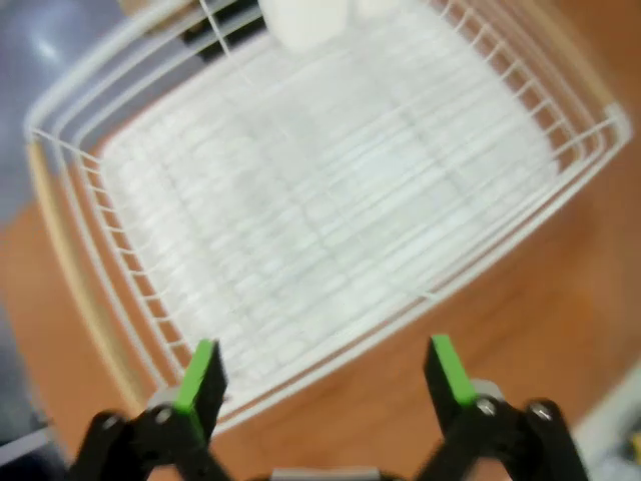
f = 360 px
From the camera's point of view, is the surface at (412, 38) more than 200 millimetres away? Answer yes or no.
yes
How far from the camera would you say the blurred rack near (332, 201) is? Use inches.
13.4 inches
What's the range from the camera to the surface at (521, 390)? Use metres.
0.315 metres
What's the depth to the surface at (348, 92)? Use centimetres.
35.3 centimetres
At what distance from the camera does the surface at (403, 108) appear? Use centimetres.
34.9 centimetres
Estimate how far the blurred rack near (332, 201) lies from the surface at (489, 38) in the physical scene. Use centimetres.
28.6 centimetres
